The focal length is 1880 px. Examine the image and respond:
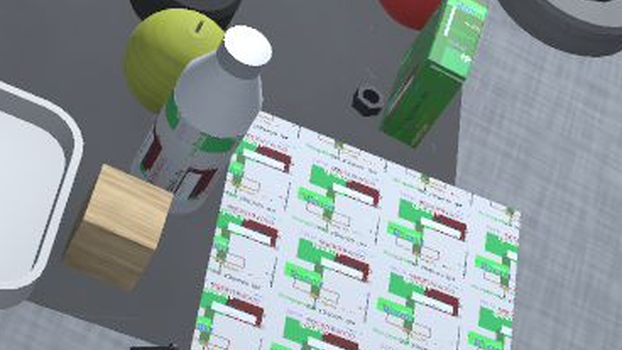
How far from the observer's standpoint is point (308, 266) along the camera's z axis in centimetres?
120.6

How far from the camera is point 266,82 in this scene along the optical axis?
1290mm

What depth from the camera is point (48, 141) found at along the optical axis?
1176 millimetres

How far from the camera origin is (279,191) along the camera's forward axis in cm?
123.4

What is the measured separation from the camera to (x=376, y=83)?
4.372ft

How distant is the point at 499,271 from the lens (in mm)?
1272

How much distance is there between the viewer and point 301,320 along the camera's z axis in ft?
3.861
